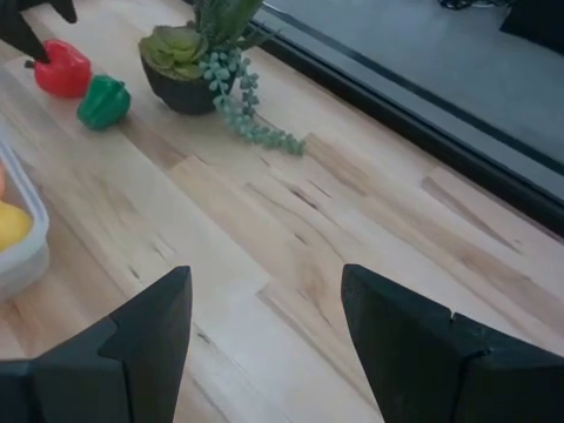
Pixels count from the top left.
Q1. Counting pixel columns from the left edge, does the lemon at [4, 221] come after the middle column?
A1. No.

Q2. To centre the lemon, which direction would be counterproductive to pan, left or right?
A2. Right.

